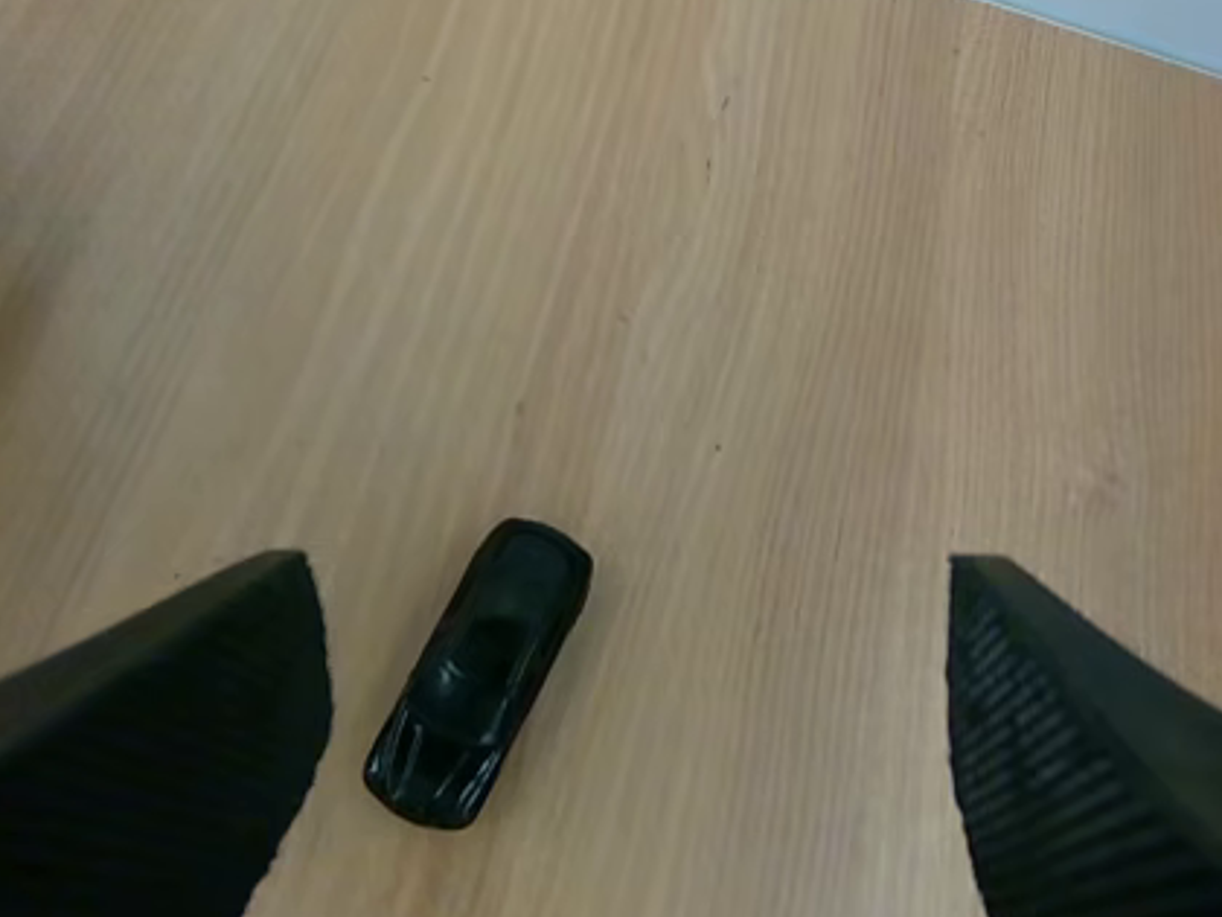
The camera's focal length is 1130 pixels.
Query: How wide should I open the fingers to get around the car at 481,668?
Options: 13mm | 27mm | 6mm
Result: 27mm
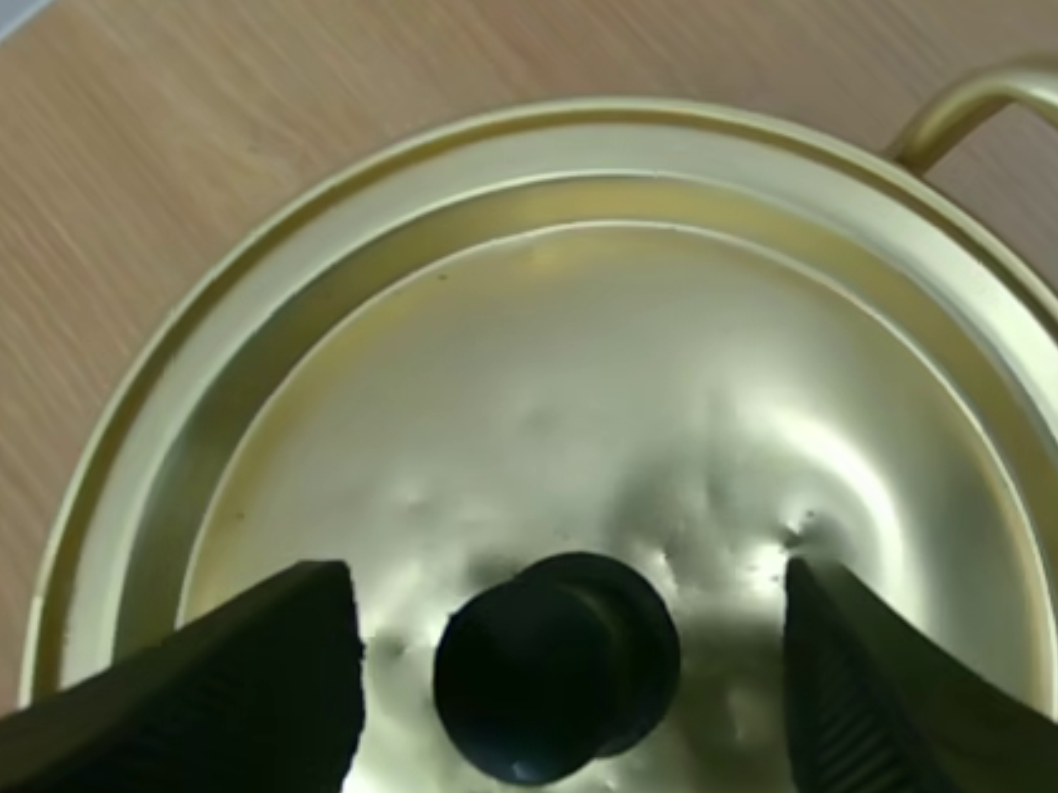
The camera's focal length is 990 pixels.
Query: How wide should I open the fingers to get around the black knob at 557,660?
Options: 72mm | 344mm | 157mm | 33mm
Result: 33mm
